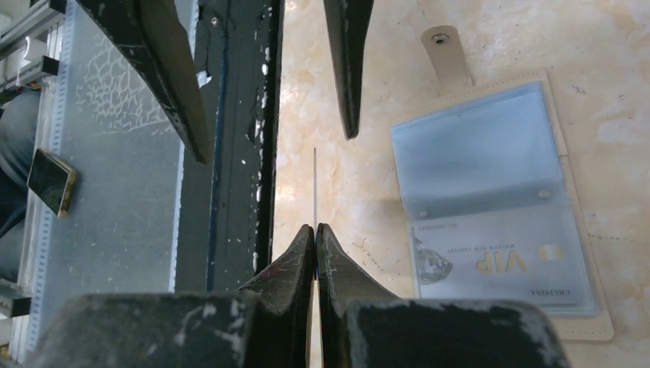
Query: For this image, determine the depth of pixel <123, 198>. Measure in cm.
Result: Around 44.2 cm.
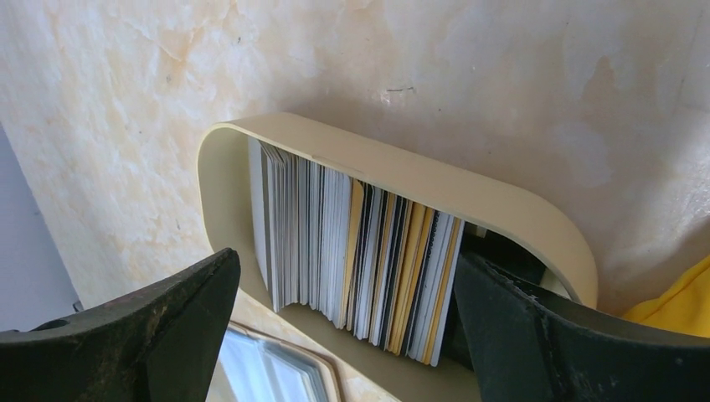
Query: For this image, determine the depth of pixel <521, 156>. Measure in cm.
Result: Around 13.6 cm.
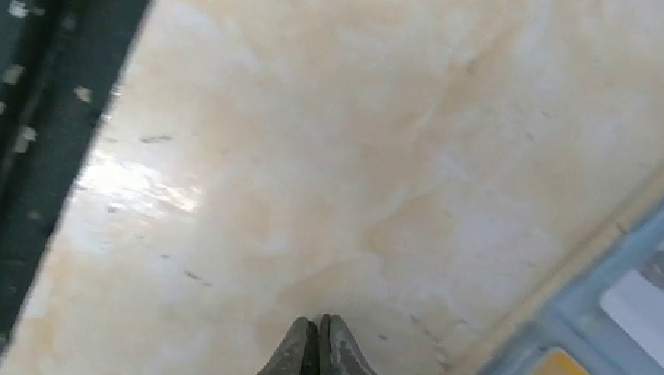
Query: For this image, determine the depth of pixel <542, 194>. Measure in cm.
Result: Around 14.5 cm.
